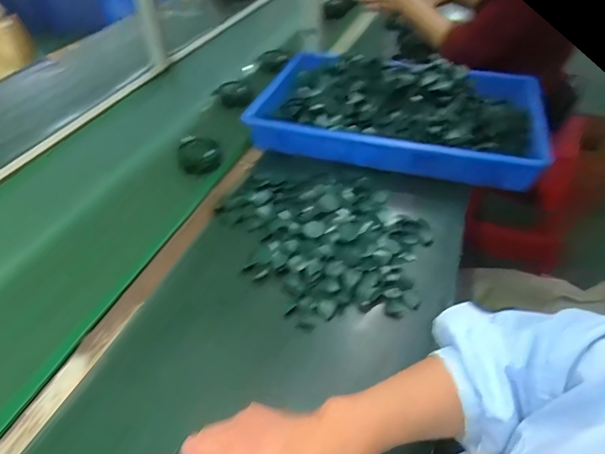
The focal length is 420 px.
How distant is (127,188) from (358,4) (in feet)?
2.977

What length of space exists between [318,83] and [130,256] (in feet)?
2.165

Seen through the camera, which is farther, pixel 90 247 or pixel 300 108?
pixel 90 247

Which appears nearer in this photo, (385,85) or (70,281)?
(385,85)

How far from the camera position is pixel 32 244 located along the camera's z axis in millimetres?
1029

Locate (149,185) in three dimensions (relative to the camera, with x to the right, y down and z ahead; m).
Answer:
(-0.391, -0.106, 1.075)

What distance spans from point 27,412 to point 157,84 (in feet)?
3.154

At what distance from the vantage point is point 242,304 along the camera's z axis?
1.830 ft

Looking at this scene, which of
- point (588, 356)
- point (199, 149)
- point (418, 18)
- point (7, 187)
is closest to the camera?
point (588, 356)

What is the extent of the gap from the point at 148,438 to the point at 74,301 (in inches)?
27.65

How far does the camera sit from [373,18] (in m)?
1.307

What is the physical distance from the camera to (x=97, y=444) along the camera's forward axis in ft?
1.632

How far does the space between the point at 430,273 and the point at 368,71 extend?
516 millimetres

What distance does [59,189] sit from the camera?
1.025 m

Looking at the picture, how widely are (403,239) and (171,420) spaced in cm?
41.2

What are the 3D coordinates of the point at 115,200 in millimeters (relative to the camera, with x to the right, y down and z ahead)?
(-474, -67, 1069)

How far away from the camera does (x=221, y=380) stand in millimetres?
553

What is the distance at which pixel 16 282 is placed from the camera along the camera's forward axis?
103.1 centimetres

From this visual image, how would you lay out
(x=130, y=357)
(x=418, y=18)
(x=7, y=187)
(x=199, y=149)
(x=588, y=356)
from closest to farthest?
(x=588, y=356)
(x=130, y=357)
(x=199, y=149)
(x=7, y=187)
(x=418, y=18)

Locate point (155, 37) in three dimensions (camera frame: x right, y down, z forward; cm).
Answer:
(-38.7, -49.7, 110.4)

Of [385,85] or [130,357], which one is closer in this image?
[130,357]

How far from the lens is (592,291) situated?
1036 mm

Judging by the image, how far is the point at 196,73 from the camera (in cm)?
122.4
